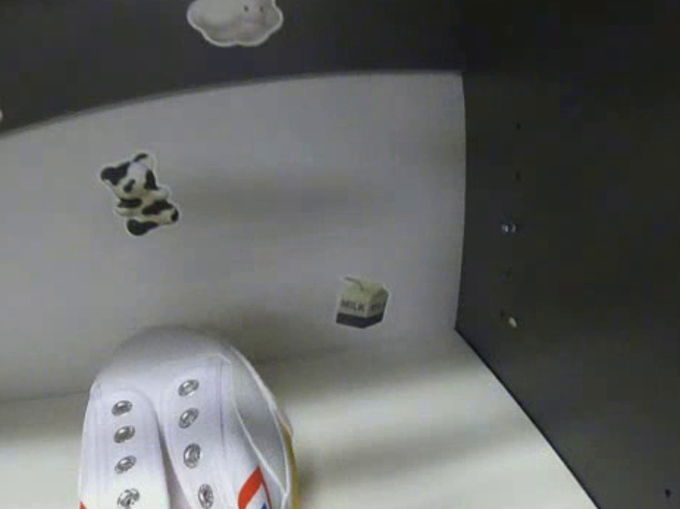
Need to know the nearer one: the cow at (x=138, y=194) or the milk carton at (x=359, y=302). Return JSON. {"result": "cow"}
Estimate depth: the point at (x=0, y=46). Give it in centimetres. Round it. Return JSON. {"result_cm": 18}
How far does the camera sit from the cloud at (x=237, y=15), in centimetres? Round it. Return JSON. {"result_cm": 22}
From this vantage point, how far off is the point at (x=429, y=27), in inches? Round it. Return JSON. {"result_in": 10}
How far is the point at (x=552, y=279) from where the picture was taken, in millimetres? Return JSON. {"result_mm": 227}
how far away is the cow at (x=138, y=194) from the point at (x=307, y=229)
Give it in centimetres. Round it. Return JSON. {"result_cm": 10}
